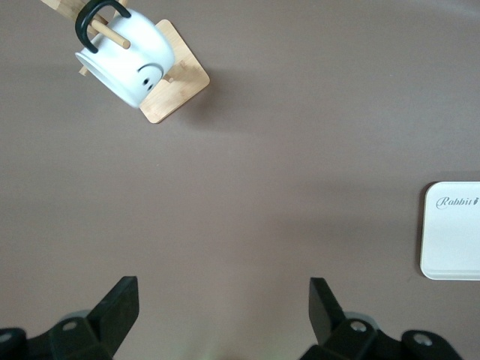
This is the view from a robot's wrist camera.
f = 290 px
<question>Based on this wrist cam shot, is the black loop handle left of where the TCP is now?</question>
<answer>Yes</answer>
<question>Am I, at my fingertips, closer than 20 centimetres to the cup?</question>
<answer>No</answer>
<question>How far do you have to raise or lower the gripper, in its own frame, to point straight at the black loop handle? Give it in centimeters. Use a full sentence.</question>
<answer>The vertical component of the black loop handle's offset from the gripper axis, in the wrist image, is 22.0 centimetres up.</answer>
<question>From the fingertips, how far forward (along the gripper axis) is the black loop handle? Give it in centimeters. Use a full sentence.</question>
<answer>The remaining forward travel before the fingers are even with the black loop handle is 16.1 centimetres.</answer>
